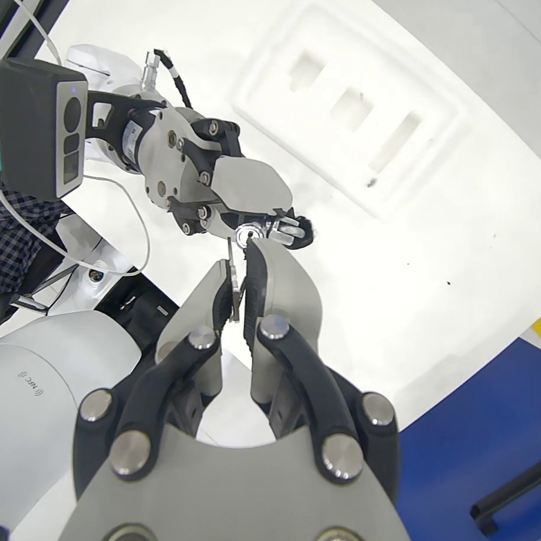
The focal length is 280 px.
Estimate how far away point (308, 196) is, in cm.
47.8
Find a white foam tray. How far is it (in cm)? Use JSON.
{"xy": [458, 112], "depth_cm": 39.8}
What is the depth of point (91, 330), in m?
0.489
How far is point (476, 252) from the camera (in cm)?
45.4
